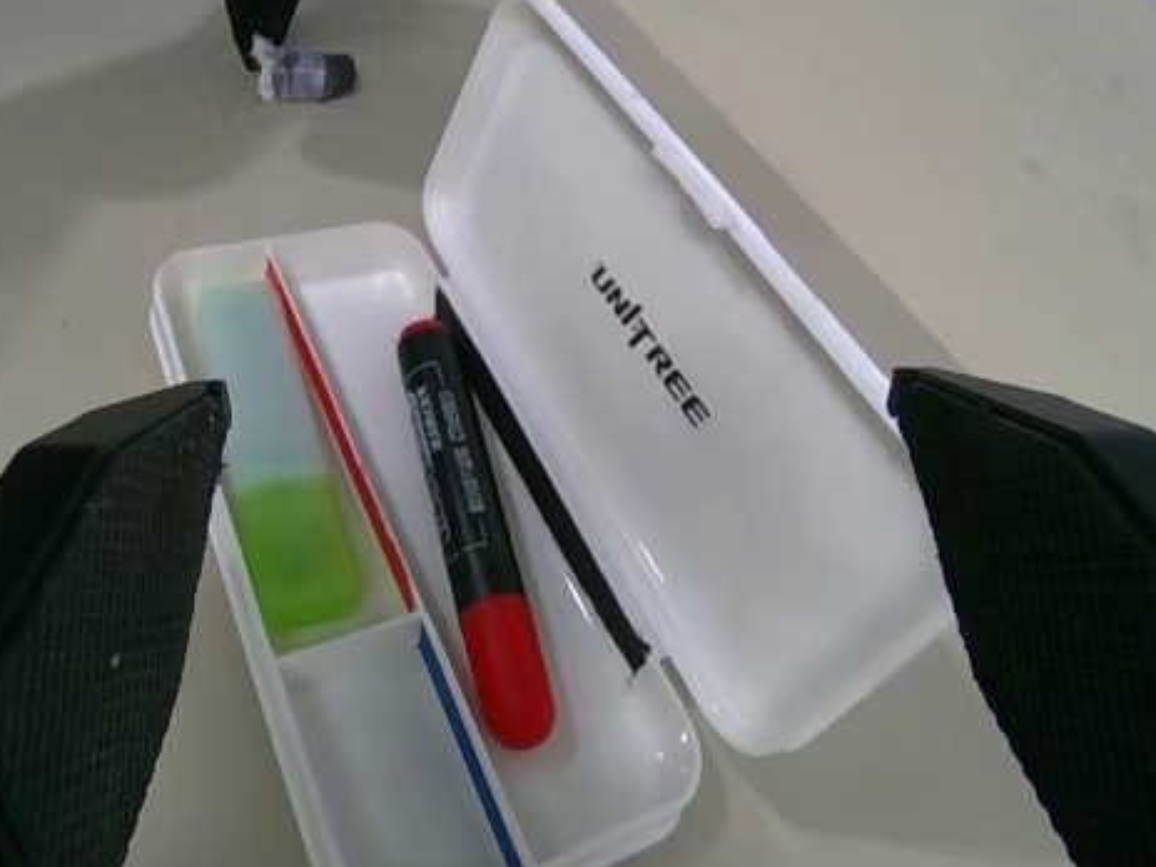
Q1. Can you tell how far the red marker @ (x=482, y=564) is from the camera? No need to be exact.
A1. 0.24 m

